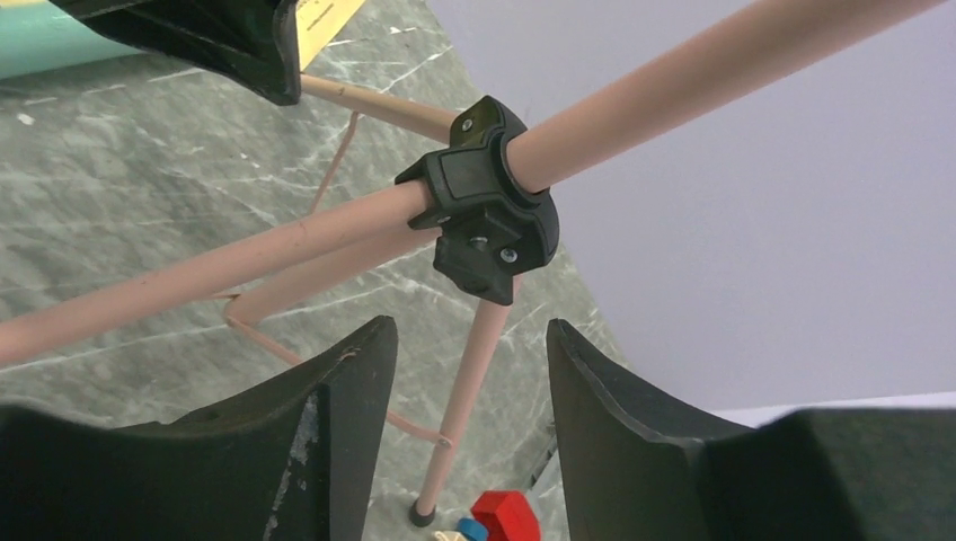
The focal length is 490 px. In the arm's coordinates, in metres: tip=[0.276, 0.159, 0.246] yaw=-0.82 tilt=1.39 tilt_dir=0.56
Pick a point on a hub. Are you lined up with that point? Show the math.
Hub: at (485, 196)
Spot straight below the gripper: (200, 411)
Error right in the image: about -0.006 m, ignoring height (the point only appears right of the landing spot because of the viewpoint)
Error up in the image: about 0.039 m
Image right, in the arm's axes = (cos(yaw), sin(yaw)) = (cos(-0.82), sin(-0.82)) = (0.682, -0.731)
Image up, in the arm's axes = (-sin(yaw), cos(yaw)) = (0.731, 0.682)
Move = error right * image right + error up * image up = -0.006 * (0.682, -0.731) + 0.039 * (0.731, 0.682) = (0.024, 0.031) m
New position = tip + move = (0.276, 0.159) + (0.024, 0.031) = (0.300, 0.190) m
Distance to move = sqrt(0.024^2 + 0.031^2) = 0.039 m
Lined up (within 0.02 m)? 0.039 >= 0.02, so no
